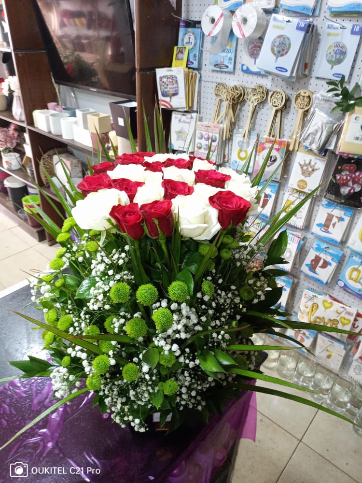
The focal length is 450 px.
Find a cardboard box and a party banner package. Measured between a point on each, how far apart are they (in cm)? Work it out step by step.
Cardboard box: at (121, 116), depth: about 216.0 cm
Party banner package: at (191, 41), depth: about 201.6 cm
Difference across the image: about 44.6 cm
Depth difference = 216.0 - 201.6 = 14.4 cm
Straight-line distance = sqrt(difference across the image^2 + depth difference^2) = sqrt(44.6^2 + 14.4^2) = 46.9 cm
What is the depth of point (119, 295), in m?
1.029
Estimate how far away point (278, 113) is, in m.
1.877
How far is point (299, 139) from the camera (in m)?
1.804
